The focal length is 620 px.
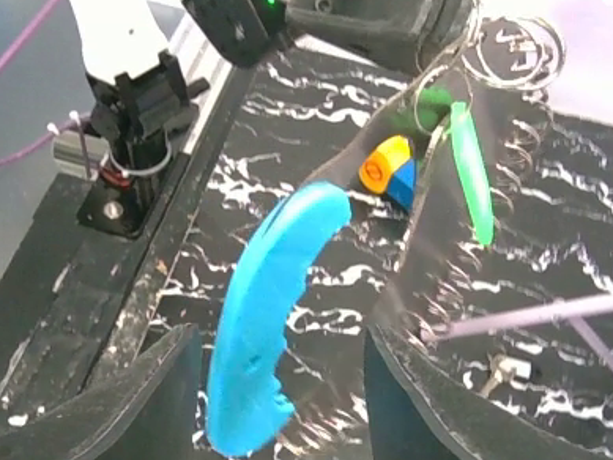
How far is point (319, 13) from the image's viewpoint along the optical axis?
0.680 ft

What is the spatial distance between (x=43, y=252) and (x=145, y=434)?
569 millimetres

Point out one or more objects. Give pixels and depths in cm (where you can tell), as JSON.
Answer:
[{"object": "keyring", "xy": [511, 49]}, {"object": "greyish strip", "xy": [437, 270]}, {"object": "light-blue tag", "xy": [263, 317], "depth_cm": 16.1}, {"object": "key", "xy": [467, 175], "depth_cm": 15.8}]

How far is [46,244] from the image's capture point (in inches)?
24.25

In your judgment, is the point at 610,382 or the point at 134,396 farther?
the point at 610,382

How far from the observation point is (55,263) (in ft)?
1.983

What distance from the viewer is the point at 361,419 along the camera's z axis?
551 millimetres

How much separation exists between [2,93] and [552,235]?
655 millimetres

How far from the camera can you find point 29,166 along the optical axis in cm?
66.9

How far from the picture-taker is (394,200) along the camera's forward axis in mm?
695

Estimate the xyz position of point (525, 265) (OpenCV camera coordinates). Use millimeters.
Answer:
(233, 38, 665)

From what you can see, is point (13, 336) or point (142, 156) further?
point (142, 156)

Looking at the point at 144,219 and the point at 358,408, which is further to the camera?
the point at 144,219

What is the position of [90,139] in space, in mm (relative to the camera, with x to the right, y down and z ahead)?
(-244, -102, 693)

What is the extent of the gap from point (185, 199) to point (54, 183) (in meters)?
0.142

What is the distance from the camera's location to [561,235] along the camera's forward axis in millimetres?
694

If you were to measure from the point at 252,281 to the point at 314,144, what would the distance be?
59.0 centimetres

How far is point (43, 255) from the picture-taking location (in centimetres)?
60.9
